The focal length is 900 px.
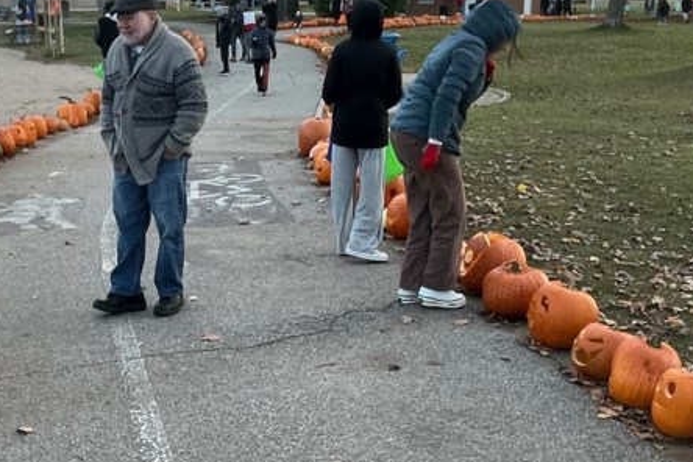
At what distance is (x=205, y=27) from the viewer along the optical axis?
144 ft

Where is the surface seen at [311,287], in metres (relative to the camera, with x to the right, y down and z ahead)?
(-0.26, 0.41, 6.46)

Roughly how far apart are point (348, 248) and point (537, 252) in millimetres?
1537

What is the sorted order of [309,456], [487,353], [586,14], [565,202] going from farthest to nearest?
1. [586,14]
2. [565,202]
3. [487,353]
4. [309,456]

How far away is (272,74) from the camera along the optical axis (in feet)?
74.6

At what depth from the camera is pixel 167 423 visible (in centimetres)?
432

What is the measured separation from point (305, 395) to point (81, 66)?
2272 centimetres

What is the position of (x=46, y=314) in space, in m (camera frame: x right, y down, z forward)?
(-1.98, 0.55, 5.78)

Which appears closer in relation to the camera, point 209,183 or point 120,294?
point 120,294

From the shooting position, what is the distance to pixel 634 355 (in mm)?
4705

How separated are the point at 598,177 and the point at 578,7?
241ft

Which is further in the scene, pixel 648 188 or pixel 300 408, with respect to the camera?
pixel 648 188

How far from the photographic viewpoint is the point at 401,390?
480 centimetres

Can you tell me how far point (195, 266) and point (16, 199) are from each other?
3185mm

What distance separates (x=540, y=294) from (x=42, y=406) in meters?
2.96

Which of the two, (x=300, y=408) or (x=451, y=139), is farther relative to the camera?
(x=451, y=139)

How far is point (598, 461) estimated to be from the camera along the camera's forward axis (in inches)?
164

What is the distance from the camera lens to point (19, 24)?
1338 inches

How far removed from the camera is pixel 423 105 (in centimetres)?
574

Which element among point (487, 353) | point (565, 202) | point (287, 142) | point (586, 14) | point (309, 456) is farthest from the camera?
point (586, 14)

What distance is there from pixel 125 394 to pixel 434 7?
2620 inches

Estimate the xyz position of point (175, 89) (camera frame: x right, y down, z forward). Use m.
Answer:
(-1.06, -0.87, 5.49)

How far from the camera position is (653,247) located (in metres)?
7.63
